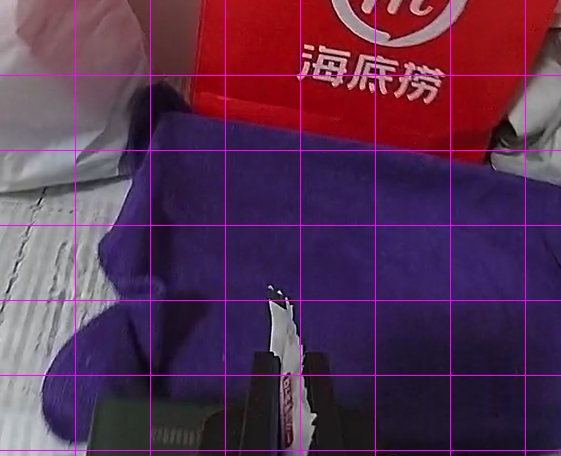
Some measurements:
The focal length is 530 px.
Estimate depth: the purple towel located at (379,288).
Estimated at 12.8 in.

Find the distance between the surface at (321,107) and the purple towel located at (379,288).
They're about 5.0 in apart.

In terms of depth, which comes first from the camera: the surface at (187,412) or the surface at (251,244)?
the surface at (187,412)

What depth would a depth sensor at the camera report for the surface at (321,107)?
Maybe 13.7 in.

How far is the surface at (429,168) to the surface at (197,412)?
I'd say 10.1 in.

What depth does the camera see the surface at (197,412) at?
It's roughly 7.4 in from the lens.

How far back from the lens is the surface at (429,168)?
Its depth is about 14.6 in.

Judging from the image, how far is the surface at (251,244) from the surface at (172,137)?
It comes to 3.4 in.

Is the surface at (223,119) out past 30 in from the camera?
No.

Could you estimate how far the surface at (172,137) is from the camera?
It's 13.0 in away.

